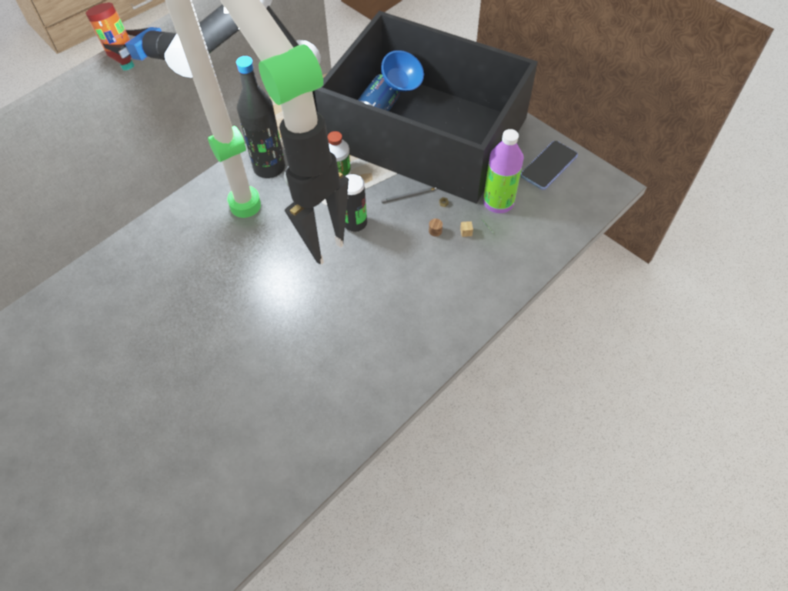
Say the depth of the bottle near <503, 174>. Tell me briefly. Answer: 1.45 metres from the camera.
Estimate the camera's range to pixel <155, 341>. Tell me briefly. Answer: It's about 1.40 metres away.
Need depth of the cylinder near <435, 227> from the camera. Tell me briefly. Answer: The camera is 1.51 metres from the cylinder near <435, 227>.
Judging by depth only, is the phone near <549, 165> nearer to the viewer than pixel <350, 35>? Return a boolean. Answer: True
If I drew a straight line from the cylinder near <435, 227> to the phone near <549, 165>, how long would it be? Tell me briefly. Answer: approx 0.33 metres
In terms of depth, which comes first from the camera: pixel <572, 134> or pixel <13, 510>? Tell me briefly. Answer: Pixel <13, 510> is closer to the camera.
